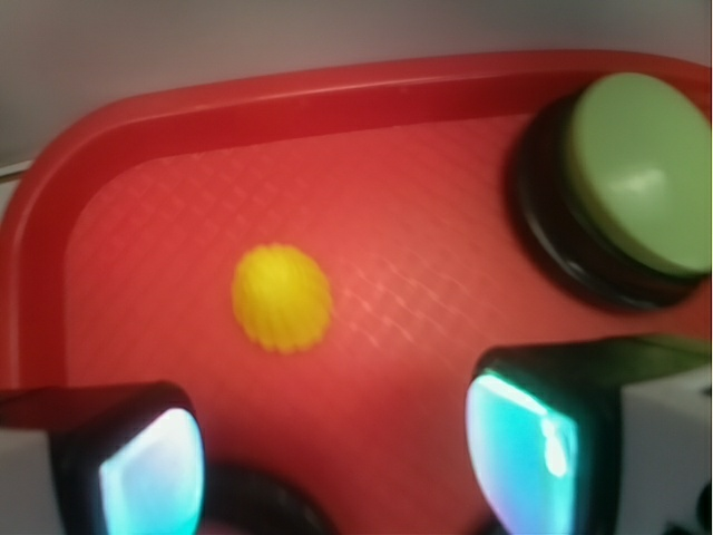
Query: What depth would a depth sensor at the camera report for pixel 442,73?
[A] 12.9 cm
[B] 26.1 cm
[C] 53.1 cm
Result: [A]
Query: Distance of pixel 226,33 from the lens?
[A] 11.7 cm
[B] 17.1 cm
[C] 24.8 cm
[D] 36.1 cm
Result: [A]
Query: Looking at this photo, what's the depth of pixel 153,158?
[A] 13.3 cm
[B] 6.7 cm
Result: [A]
Query: Which is nearer to us in this shot, pixel 602,108 or pixel 527,245?
[A] pixel 527,245
[B] pixel 602,108
Result: [B]
Query: So how far is pixel 178,371 from pixel 527,245?
[A] 12.9 cm
[B] 7.9 cm
[C] 4.8 cm
[D] 3.0 cm
Result: [A]
Query: Pixel 178,371 — depth?
[A] 55.2 cm
[B] 25.6 cm
[C] 11.8 cm
Result: [C]
Query: how far apart pixel 226,33 and pixel 442,73
[A] 7.6 cm
[B] 16.4 cm
Result: [A]
